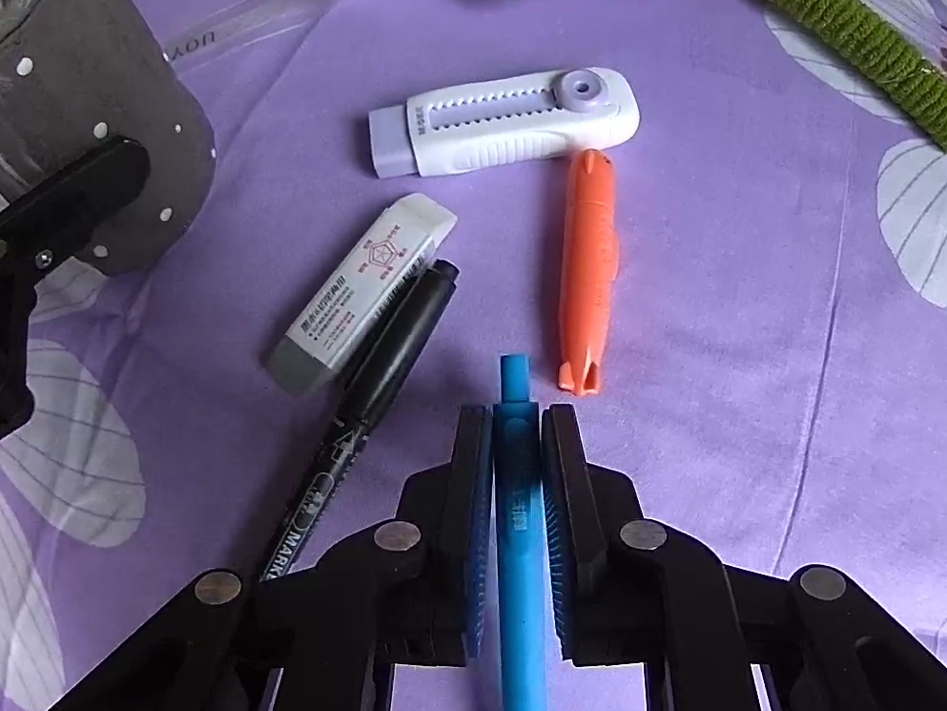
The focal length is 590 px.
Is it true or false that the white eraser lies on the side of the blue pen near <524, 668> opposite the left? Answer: False.
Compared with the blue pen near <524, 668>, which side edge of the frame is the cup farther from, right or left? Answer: Right.
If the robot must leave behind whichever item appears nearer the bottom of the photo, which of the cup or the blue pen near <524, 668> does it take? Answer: The cup.
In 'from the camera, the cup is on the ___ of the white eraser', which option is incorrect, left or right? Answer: Right.
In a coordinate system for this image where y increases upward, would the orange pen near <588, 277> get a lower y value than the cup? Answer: Yes.
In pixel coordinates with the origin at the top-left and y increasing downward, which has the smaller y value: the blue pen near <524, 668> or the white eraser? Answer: The white eraser.
